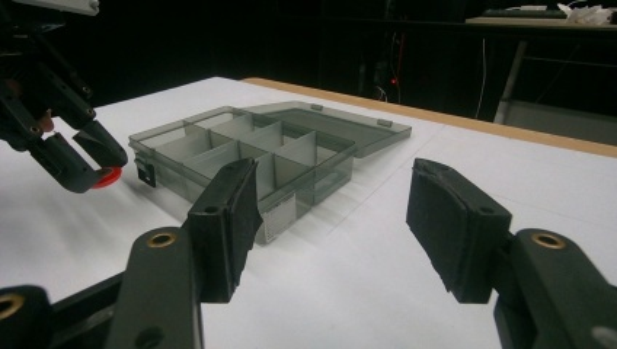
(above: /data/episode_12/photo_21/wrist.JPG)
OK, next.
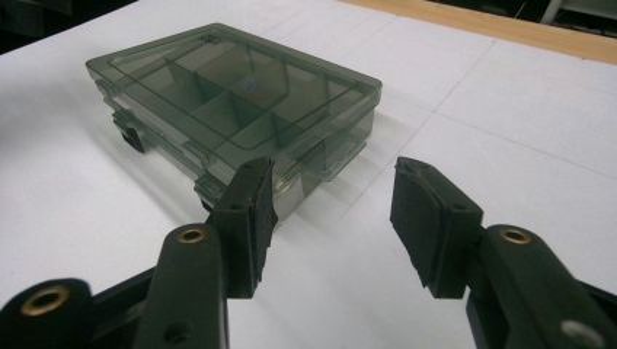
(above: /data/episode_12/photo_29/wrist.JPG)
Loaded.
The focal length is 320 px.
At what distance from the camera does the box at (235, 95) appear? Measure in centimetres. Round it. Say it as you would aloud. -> twenty-five centimetres
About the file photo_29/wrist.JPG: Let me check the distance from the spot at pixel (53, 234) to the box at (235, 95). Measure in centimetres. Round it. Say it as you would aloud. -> sixteen centimetres
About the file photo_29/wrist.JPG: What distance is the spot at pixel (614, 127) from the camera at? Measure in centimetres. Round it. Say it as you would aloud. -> twenty-four centimetres
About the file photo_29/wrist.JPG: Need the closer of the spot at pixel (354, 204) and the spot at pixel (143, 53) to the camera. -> the spot at pixel (354, 204)
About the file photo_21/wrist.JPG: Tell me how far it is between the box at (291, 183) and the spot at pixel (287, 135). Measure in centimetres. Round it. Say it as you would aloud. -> thirteen centimetres
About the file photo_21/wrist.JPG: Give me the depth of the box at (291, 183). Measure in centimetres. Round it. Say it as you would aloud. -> twenty-four centimetres
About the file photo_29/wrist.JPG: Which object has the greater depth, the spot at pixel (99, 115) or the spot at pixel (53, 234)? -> the spot at pixel (99, 115)
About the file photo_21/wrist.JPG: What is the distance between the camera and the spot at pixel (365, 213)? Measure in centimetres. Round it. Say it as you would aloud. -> twenty-seven centimetres
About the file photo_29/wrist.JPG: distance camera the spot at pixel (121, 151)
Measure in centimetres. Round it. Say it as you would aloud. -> twenty-seven centimetres
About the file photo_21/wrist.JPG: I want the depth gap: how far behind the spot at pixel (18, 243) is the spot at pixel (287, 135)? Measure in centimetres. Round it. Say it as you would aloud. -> eleven centimetres
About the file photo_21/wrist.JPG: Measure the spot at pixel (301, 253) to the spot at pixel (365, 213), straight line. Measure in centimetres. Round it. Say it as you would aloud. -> seven centimetres
